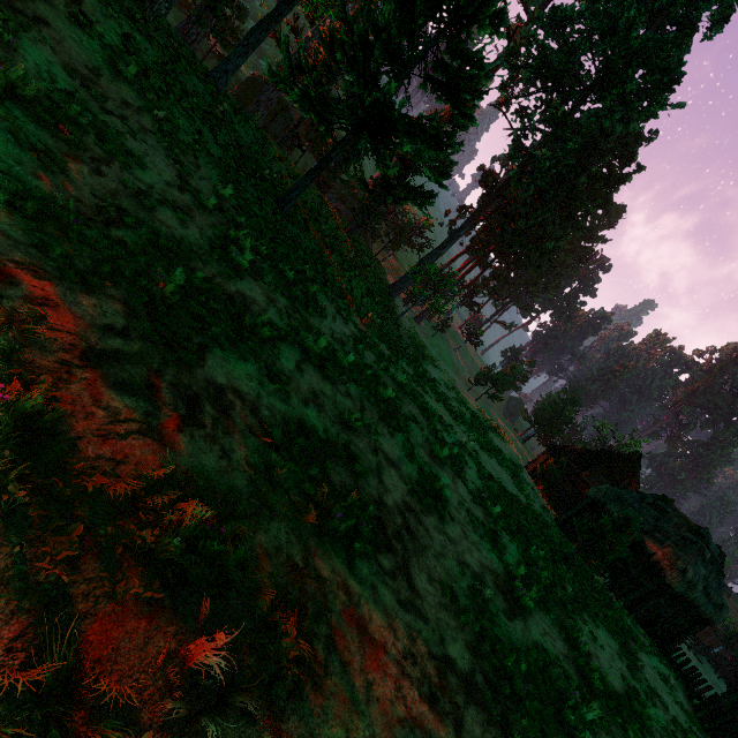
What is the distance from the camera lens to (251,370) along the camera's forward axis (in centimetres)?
648

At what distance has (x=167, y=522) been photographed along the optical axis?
2.83 m

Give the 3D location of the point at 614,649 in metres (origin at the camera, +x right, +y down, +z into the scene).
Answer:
(8.05, 9.22, 12.12)

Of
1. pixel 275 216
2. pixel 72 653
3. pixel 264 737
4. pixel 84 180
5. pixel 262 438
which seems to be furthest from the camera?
pixel 275 216

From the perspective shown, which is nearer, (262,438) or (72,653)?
(72,653)

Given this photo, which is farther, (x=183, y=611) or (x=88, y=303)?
(x=88, y=303)

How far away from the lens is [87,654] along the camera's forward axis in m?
1.96

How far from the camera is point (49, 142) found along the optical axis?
6230 millimetres

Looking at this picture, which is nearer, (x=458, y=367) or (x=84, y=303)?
(x=84, y=303)

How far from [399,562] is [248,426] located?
10.7 feet

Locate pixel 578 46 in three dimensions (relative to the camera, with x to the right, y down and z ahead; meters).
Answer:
(14.61, -22.49, 25.75)

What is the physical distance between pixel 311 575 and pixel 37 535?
2.57 metres

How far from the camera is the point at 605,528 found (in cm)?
1505

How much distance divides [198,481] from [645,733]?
39.7ft

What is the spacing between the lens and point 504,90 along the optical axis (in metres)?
30.4

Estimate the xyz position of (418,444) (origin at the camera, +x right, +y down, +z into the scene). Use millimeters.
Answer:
(1499, 2311, 11289)

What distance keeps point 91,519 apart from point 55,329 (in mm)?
2047

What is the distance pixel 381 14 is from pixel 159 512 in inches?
747

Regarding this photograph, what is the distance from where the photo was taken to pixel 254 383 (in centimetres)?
620

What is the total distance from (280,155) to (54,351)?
2303 centimetres

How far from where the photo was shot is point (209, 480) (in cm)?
355

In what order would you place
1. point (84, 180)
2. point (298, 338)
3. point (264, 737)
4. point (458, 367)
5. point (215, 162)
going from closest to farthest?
point (264, 737), point (84, 180), point (298, 338), point (215, 162), point (458, 367)

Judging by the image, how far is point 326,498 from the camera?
5.41 meters
